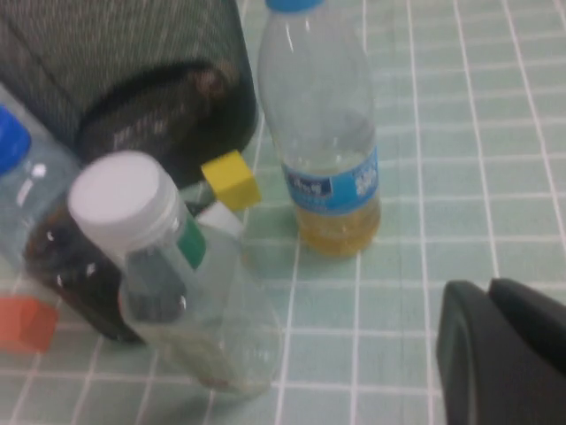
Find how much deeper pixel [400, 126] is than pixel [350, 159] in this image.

By about 4.6 in.

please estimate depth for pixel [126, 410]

I'd say 12.6 in.

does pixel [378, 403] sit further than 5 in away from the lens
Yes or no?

yes

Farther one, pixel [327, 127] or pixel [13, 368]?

Pixel [13, 368] is further.

